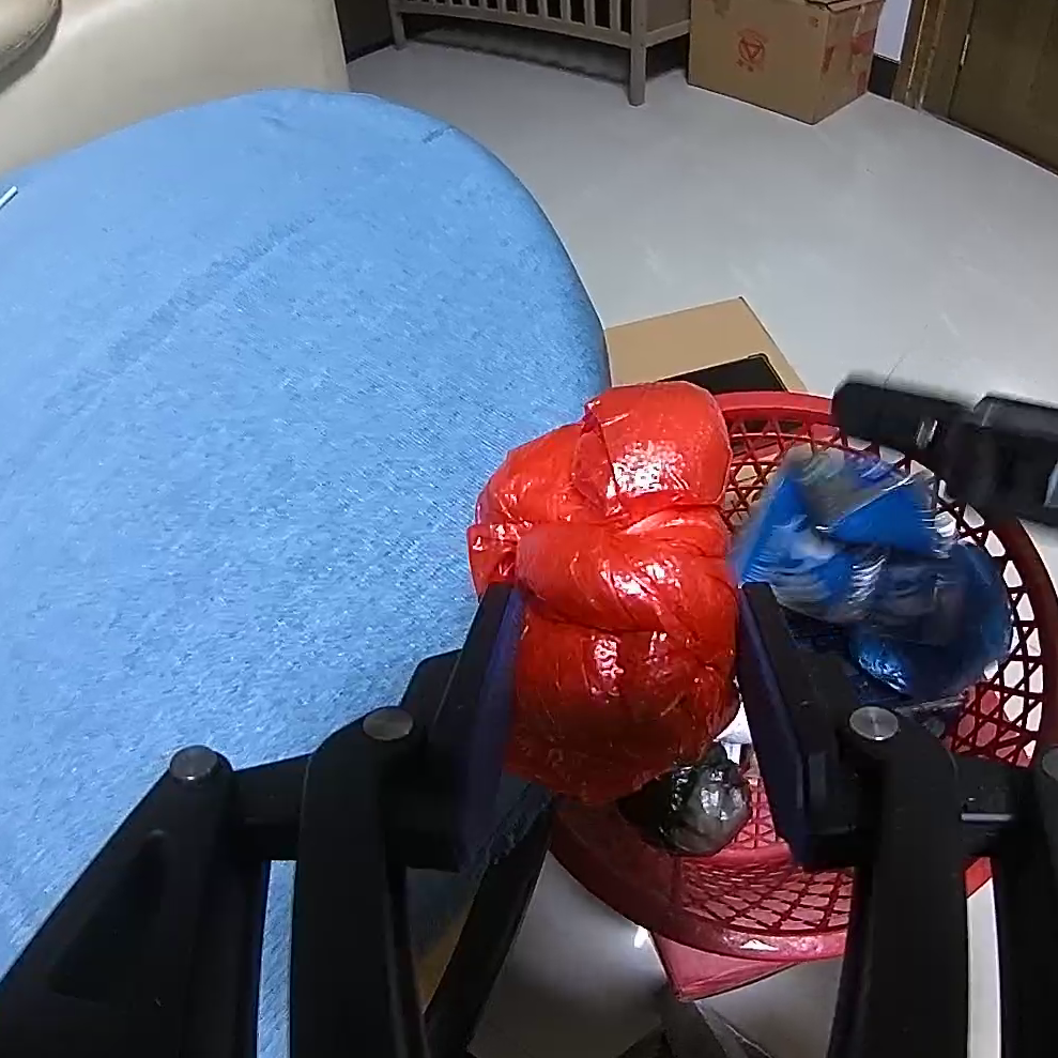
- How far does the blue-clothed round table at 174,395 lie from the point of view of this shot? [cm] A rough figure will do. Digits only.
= 25
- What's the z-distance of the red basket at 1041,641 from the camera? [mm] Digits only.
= 230
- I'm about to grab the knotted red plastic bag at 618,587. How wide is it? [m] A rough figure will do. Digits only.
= 0.04
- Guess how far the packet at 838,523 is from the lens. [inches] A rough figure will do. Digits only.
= 8
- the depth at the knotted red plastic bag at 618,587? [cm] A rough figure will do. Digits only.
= 10
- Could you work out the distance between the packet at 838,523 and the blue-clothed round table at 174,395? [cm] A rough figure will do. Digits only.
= 28
